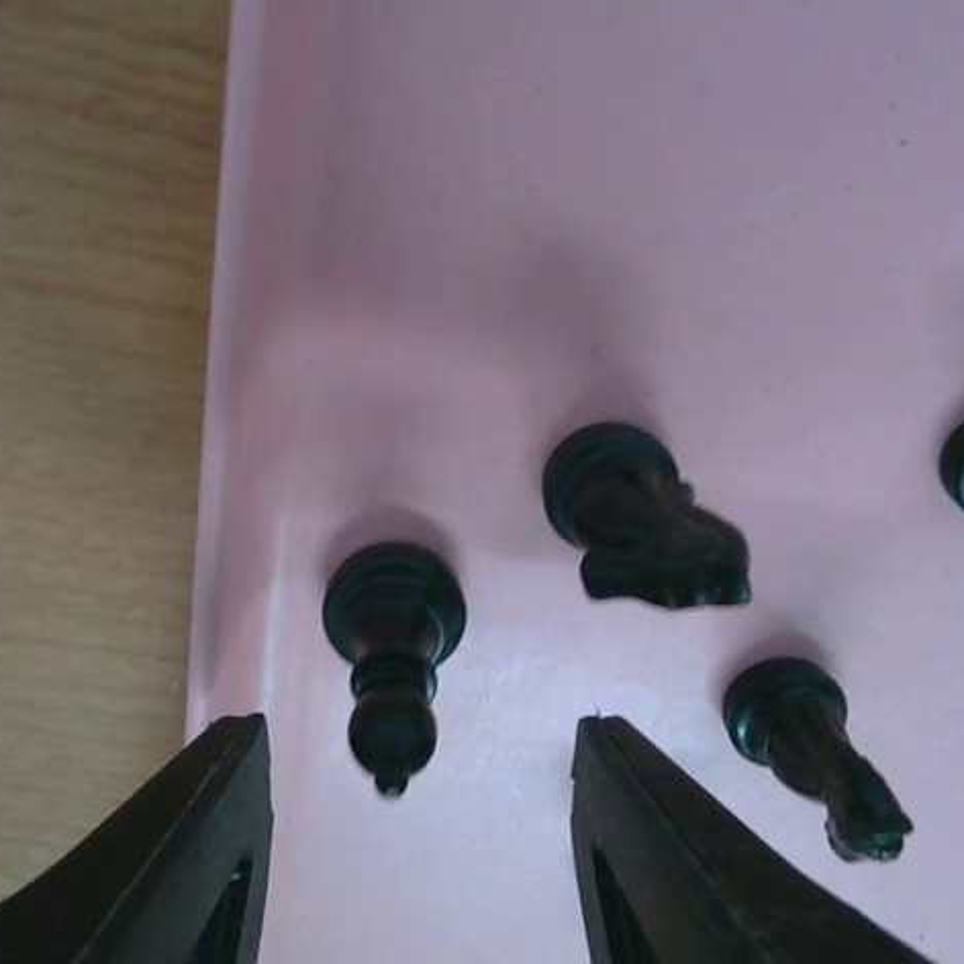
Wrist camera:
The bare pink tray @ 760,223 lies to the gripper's right.
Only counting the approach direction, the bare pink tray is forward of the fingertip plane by 3cm.
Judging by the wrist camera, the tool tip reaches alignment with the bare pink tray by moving up.
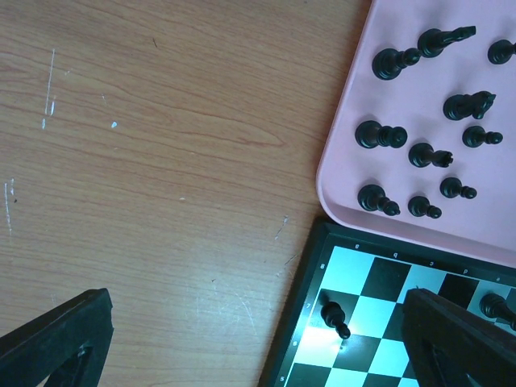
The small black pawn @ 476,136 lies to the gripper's right.
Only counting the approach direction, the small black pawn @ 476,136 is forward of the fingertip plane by 15cm.
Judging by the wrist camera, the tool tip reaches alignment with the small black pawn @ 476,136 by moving up.
